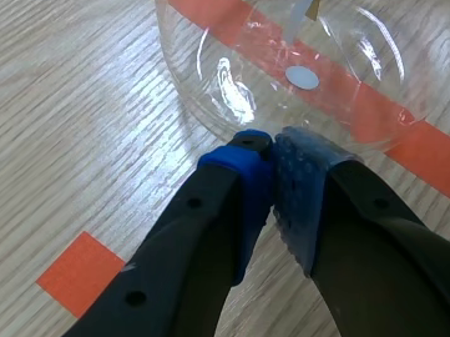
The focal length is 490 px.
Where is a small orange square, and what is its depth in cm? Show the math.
Pixel: (82, 271)
Endpoints: (57, 300), (103, 246)
Size in pixels = √((103 - 57)² + (300 - 246)²) = 71 px
True size ≈ 1.9 cm
Distance = focal length · true size / size in pixels = 490 · 1.9 / 71 = 13.1 cm
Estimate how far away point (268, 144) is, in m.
0.119
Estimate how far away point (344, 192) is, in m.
0.091
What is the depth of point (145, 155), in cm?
16.1
